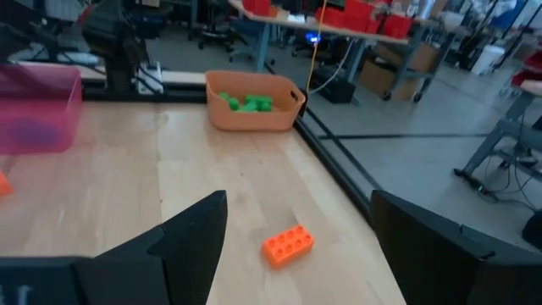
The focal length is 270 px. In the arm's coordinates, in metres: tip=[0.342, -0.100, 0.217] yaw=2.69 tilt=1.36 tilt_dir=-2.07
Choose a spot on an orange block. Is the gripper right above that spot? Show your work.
Orange block: at (288, 244)
Spot straight below the gripper: below the picture
Offset right in the picture ≈ 0.047 m
Offset up in the picture ≈ 0.142 m
Picture right, in the arm's axes = (cos(yaw), sin(yaw)) = (cos(2.69), sin(2.69)) = (-0.900, 0.436)
Picture up, in the arm's axes = (-sin(yaw), cos(yaw)) = (-0.436, -0.900)
Move = offset right × picture right + offset up × picture up = 0.047 × (-0.900, 0.436) + 0.142 × (-0.436, -0.900) = (-0.104, -0.107) m
Target = tip + move = (0.342, -0.100) + (-0.104, -0.107) = (0.238, -0.207) m
Distance to move = √((-0.104)² + (-0.107)²) = 0.149 m
Lined up (within 0.02 m)? 0.149 ≥ 0.02, so no
